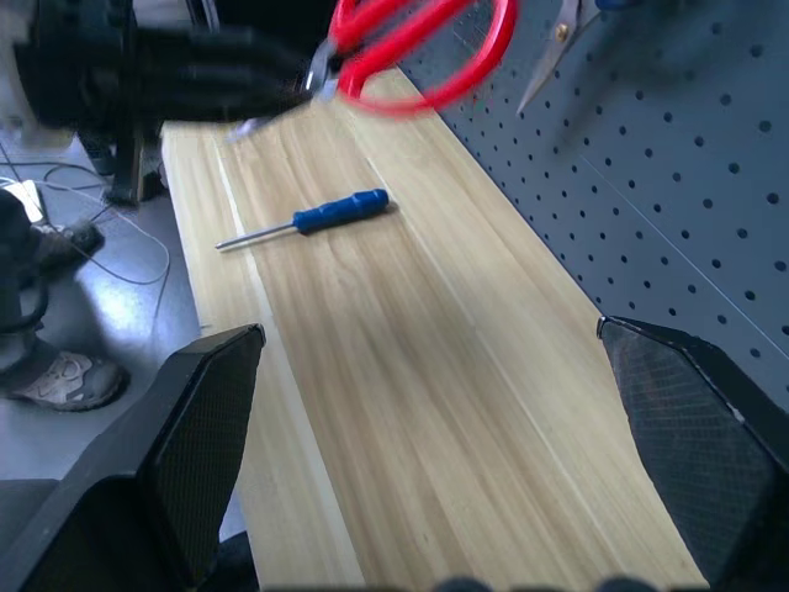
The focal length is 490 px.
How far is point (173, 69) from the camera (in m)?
0.196
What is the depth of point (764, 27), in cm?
21.0
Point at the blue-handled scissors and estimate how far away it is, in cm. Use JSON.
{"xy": [562, 40], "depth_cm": 27.5}
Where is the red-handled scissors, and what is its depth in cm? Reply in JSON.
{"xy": [354, 24], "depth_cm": 19.6}
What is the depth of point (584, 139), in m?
0.335
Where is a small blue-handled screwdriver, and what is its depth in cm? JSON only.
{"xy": [363, 204], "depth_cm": 42.3}
